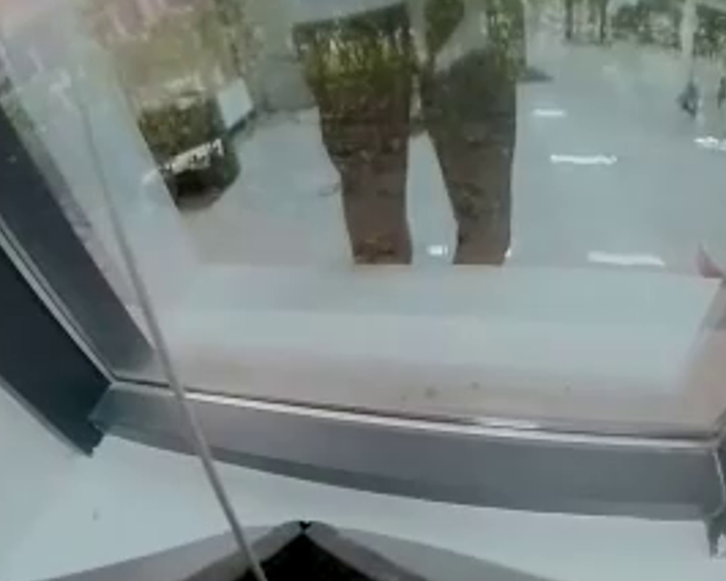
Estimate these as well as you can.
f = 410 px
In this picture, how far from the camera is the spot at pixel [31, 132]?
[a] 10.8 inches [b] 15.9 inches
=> [b]
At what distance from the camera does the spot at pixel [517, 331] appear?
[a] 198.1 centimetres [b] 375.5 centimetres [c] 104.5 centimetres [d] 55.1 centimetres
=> [d]
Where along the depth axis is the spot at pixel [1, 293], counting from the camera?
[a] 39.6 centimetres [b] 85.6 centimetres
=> [a]
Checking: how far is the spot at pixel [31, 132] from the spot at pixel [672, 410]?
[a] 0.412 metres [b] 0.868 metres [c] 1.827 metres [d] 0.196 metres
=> [b]
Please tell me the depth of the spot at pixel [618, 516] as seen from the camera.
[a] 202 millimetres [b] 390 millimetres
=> [b]
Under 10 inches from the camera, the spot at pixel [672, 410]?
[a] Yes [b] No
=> [b]
